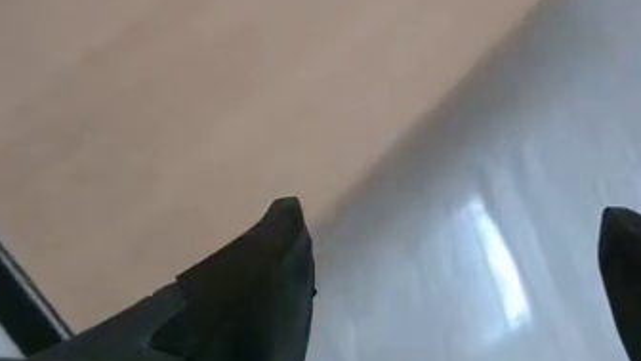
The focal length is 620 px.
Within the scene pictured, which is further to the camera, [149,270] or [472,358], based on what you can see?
[472,358]

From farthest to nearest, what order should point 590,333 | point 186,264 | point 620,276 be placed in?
point 590,333 > point 186,264 > point 620,276

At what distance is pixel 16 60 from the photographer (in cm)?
26.5

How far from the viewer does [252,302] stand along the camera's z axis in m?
0.077

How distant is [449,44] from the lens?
23.6 cm

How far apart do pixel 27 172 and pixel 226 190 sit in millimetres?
77

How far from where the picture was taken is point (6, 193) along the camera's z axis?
0.806 feet

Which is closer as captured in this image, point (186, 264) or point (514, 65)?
point (186, 264)

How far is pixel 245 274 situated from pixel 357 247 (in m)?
0.292

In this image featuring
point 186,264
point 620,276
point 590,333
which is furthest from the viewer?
point 590,333

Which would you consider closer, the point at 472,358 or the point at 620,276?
the point at 620,276

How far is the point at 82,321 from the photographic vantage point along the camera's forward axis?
224mm

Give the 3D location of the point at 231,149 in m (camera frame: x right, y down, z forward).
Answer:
(-0.032, -0.012, 0.236)

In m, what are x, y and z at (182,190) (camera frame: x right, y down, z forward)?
(-0.049, 0.003, 0.234)

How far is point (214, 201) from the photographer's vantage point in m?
0.230

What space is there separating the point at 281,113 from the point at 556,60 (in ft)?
0.754

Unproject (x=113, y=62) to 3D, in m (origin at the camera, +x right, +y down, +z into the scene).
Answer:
(-0.082, -0.048, 0.258)

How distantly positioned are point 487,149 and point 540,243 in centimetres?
6.5

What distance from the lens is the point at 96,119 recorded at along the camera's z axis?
250 mm

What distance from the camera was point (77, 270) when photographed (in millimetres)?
231

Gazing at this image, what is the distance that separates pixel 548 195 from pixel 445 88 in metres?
0.160

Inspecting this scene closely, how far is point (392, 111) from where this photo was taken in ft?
0.756
